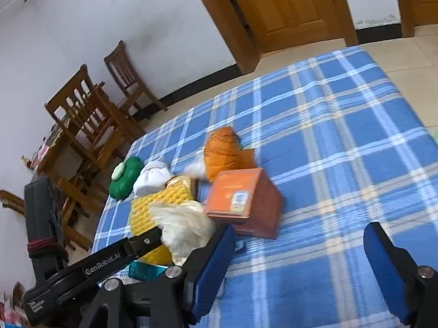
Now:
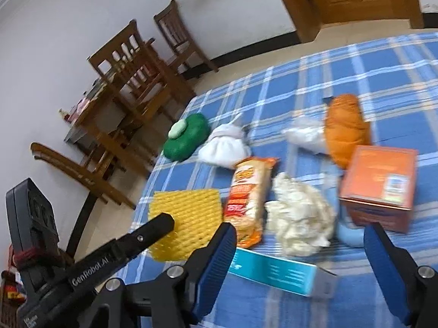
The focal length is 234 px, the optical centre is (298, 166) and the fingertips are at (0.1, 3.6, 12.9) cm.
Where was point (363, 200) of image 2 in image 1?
[217, 214]
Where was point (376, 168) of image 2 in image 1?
[228, 188]
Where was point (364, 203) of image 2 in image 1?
[219, 216]
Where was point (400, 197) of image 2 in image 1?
[242, 208]
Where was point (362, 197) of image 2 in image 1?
[216, 212]
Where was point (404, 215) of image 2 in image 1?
[261, 222]
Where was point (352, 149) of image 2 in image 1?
[217, 174]
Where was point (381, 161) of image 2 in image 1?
[233, 181]
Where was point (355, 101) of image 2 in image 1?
[229, 132]
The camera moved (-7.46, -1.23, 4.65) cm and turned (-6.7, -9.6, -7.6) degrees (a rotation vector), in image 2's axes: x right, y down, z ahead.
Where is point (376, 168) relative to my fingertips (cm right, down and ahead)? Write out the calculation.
In image 1: (228, 188)
Lens distortion: small
With the camera's turn undone = (228, 188) rotated by (6.7, 9.6, 7.6) degrees = (269, 154)
Disparity in x = 269 − 376 = -107 px
Pixels from centre = 269 − 298 = -29 px
Depth = (focal length × move right − pixels from centre × move ahead) ÷ disparity = (234 × (-7.46) − (-29) × 4.65) ÷ (-107) = (-1745.64 − (-134.85)) ÷ (-107) = -1610.79 ÷ (-107) = 15.1 cm
Right of the camera ≈ 5.2 cm
Down from the camera ≈ 0.2 cm
Offset = (right, down, depth) − fingertips = (5.2, 0.2, 15.1) − (0.1, 3.6, 12.9) = (5.1, -3.4, 2.2) cm
If I closed now, would that point be between the fingertips? no
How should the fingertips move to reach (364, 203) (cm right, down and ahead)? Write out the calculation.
In image 1: (219, 216)
Lens distortion: too large to triangulate
Estimated depth ≈ 13.5 cm
Right of the camera = (x − centre x) × depth ÷ focal length = (364 − 298) × 13.5 ÷ 234 = 3.8 cm
Down from the camera = (y − centre y) × depth ÷ focal length = (203 − 166) × 13.5 ÷ 234 = 2.1 cm
Offset = (right, down, depth) − fingertips = (3.8, 2.1, 13.5) − (0.1, 3.6, 12.9) = (3.7, -1.5, 0.6) cm
If I closed now, would that point be between the fingertips? maybe
